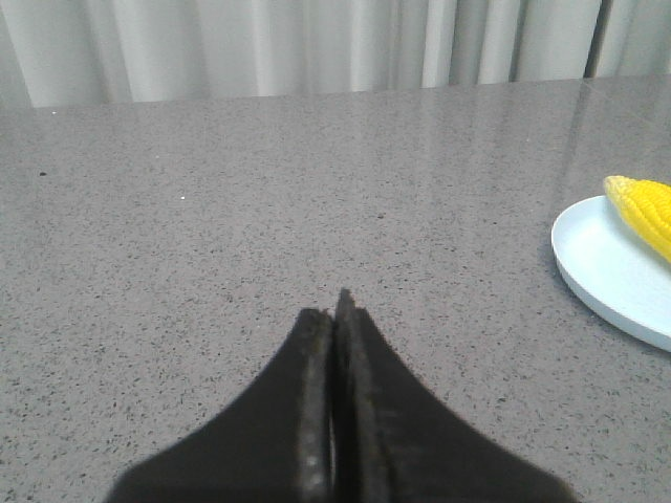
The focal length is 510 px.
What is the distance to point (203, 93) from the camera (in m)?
0.739

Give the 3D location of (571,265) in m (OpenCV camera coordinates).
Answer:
(0.175, 0.028, 0.384)

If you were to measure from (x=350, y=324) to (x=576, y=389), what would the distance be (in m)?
0.242

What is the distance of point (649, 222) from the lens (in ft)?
1.258

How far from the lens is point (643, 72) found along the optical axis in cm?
78.7

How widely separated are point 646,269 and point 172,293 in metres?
0.346

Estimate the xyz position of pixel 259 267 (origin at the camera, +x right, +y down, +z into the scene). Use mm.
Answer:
(-59, 30, 396)

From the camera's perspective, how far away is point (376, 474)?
67mm

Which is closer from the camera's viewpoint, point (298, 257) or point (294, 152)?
point (298, 257)

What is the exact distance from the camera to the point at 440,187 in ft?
1.635

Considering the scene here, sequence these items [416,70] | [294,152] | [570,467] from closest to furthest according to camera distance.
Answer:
[570,467], [294,152], [416,70]

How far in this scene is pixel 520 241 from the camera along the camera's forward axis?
419 millimetres

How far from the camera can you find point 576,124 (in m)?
0.625

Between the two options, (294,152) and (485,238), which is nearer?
(485,238)

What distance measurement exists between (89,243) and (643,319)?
0.417 m

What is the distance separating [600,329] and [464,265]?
3.94 inches

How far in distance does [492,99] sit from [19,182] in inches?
22.77

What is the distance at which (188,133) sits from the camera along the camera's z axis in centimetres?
62.2

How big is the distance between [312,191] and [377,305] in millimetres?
174

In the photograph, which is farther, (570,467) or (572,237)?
(572,237)

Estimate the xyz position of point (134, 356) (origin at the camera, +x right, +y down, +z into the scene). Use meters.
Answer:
(-0.126, 0.080, 0.322)

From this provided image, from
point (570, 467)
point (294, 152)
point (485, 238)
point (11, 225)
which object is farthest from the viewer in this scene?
point (294, 152)

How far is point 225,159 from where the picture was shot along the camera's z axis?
55.9 centimetres
